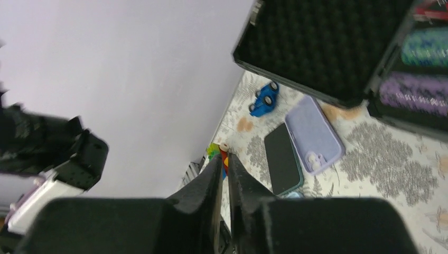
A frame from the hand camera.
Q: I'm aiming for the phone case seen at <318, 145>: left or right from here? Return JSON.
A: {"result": "right"}
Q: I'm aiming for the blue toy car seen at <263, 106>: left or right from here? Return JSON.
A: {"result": "right"}
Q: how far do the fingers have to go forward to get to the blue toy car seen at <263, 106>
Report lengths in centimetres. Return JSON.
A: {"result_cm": 28.4}
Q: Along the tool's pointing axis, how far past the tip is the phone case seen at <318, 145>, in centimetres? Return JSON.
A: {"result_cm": 15.0}
